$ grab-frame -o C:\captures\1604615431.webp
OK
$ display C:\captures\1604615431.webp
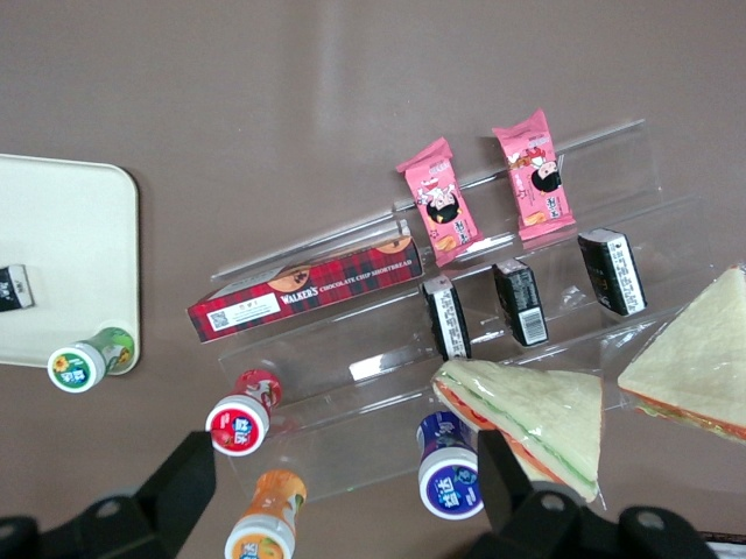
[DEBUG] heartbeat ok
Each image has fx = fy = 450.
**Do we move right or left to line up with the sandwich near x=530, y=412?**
My answer: right.

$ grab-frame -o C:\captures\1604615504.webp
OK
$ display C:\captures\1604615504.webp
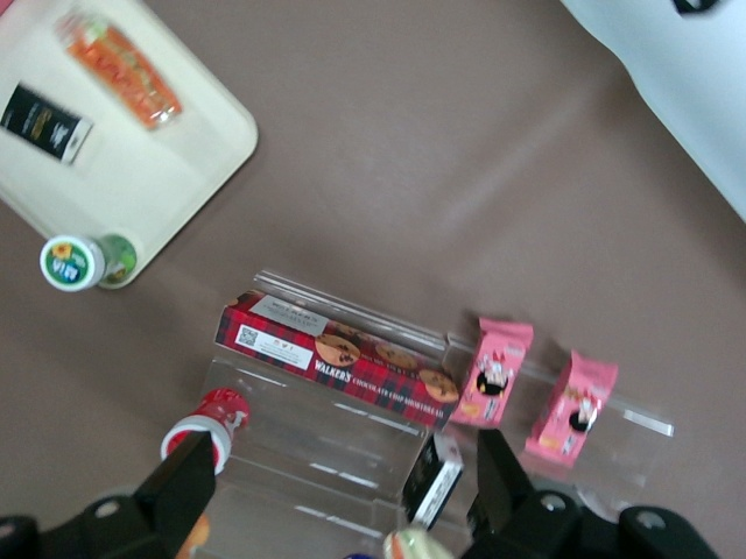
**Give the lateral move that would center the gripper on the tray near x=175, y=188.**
It comes to 22.3 centimetres to the left.

